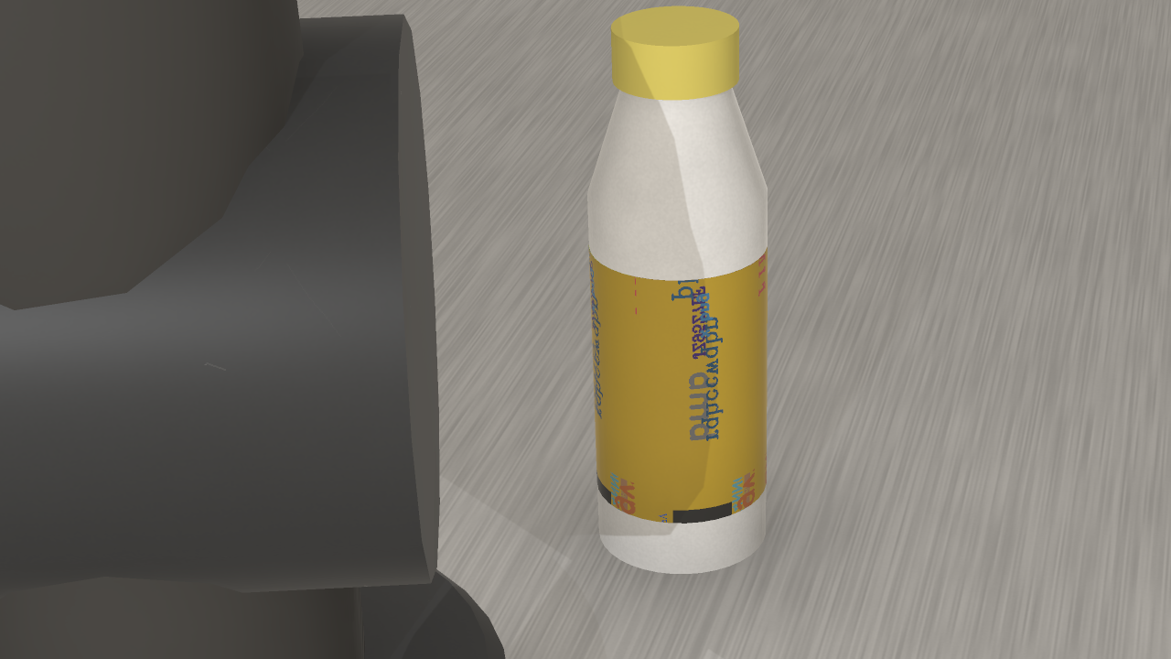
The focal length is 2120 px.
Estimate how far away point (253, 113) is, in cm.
35.1
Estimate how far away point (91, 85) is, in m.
0.33
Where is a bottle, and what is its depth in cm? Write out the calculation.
Location: (679, 300)
Edge pixels: (590, 290), (767, 290)
Size in the image = 767 - 590 = 177 px
Actual size ≈ 4.3 cm
Distance = focal length × actual size / size in the image = 2120 × 4.3 / 177 = 51.5 cm
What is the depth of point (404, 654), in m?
0.45
